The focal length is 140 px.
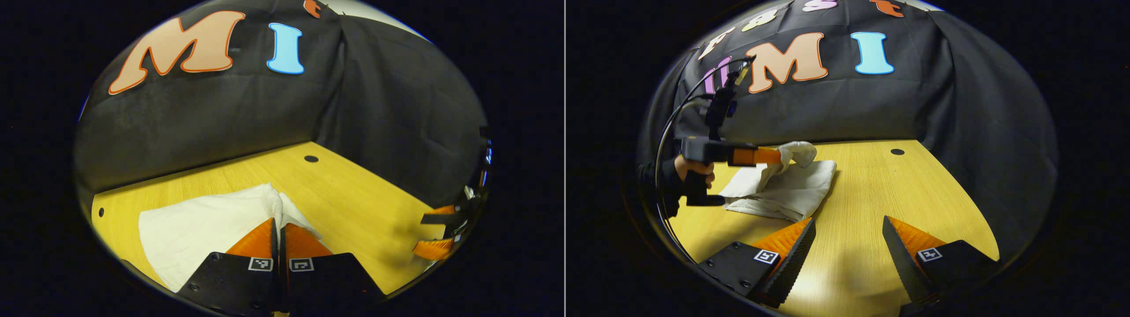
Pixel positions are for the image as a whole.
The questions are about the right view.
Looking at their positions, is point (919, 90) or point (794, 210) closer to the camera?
point (794, 210)

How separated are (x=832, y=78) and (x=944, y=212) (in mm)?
613

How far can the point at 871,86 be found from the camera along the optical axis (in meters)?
0.470

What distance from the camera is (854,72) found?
0.441 m

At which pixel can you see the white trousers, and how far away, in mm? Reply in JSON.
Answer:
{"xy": [786, 189], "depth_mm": 326}

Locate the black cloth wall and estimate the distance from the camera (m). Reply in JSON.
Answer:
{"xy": [852, 105], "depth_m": 0.525}

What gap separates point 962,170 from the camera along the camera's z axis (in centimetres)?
54.9

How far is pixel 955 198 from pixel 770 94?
31.51 inches

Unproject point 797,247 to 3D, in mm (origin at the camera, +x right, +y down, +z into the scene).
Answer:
(-40, 75, 84)

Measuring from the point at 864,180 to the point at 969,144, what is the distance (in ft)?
1.828

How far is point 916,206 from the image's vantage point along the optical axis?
27.2 cm

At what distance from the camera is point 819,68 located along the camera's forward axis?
0.434m

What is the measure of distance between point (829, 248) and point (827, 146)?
1.596 feet

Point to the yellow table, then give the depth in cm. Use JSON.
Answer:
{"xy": [883, 198], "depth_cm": 30.9}

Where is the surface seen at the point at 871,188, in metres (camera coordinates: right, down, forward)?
(0.057, 0.077, 0.347)

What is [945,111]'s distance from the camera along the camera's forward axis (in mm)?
477

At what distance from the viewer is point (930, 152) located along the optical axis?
59.1cm

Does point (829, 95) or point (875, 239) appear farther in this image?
point (829, 95)

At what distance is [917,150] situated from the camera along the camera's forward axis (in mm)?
507

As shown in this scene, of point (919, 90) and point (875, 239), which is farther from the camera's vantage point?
point (919, 90)
